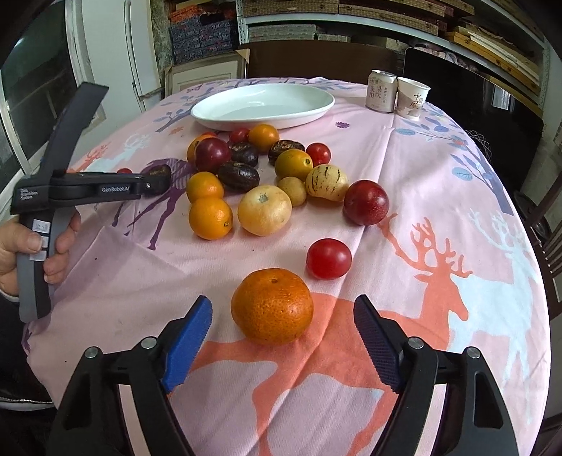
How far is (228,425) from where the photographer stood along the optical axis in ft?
0.28

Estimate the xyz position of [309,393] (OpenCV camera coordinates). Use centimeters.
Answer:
(1.6, 9.5, 10.1)

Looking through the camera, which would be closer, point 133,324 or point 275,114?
point 133,324

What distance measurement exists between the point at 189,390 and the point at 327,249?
13.0cm

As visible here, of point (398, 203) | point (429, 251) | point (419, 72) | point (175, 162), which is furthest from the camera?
point (419, 72)

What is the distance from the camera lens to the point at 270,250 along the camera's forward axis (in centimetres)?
17.3

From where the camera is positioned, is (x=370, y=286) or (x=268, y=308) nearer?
(x=268, y=308)

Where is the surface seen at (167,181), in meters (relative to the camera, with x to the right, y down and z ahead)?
(-0.131, -0.056, 0.230)

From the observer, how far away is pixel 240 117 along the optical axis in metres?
0.36

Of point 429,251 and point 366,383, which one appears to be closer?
point 366,383

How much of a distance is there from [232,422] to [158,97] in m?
1.80

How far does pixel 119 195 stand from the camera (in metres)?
0.15

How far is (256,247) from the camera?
0.17 m

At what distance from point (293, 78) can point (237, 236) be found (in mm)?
592

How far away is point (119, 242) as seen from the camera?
0.19 m

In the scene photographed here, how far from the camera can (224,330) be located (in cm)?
13.0

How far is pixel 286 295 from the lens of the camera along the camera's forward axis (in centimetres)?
10.8

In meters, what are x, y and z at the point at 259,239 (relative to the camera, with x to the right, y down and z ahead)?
(-0.017, 0.009, 0.181)

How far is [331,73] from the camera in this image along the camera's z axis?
0.96 m

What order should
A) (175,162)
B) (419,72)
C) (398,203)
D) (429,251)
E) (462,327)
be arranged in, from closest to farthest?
(462,327) → (429,251) → (398,203) → (175,162) → (419,72)

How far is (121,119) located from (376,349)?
1640 millimetres

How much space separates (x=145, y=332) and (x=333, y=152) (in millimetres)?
279

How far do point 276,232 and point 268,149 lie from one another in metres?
0.13
